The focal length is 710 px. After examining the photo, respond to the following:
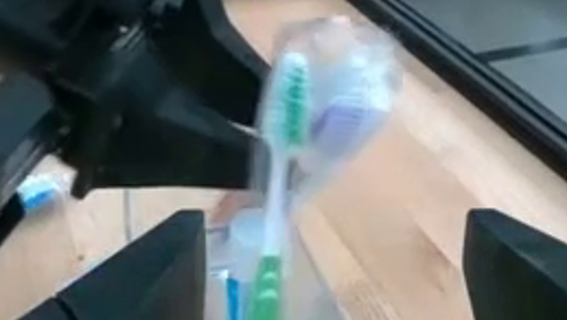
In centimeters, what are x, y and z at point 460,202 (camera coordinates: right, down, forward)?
(10.7, 2.5, 43.6)

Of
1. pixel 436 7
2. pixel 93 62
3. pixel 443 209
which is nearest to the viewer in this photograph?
pixel 93 62

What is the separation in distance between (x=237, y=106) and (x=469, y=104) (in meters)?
0.29

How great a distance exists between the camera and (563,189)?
0.45 meters

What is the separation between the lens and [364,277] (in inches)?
15.02

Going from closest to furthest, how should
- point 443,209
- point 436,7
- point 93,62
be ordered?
point 93,62, point 443,209, point 436,7

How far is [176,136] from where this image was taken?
239 millimetres

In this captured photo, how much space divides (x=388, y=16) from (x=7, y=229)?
0.46m

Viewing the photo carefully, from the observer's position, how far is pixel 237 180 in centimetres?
25.3

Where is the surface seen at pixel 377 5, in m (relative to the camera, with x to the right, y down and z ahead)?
(0.084, -0.139, 0.633)

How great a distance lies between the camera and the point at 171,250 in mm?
88

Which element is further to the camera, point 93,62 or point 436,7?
point 436,7

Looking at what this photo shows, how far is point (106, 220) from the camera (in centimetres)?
40.8

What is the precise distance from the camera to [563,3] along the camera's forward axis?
8.924 feet

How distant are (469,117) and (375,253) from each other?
0.545 feet

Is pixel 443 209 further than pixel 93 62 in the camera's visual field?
Yes

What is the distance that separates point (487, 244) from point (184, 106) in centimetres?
15.7

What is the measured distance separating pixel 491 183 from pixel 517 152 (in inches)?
1.70

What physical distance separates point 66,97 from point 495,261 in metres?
0.16

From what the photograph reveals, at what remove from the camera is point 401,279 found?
15.01 inches

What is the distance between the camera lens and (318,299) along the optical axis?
1.209 ft

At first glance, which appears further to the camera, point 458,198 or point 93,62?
point 458,198

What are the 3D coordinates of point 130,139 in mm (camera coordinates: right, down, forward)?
(-52, -7, 237)
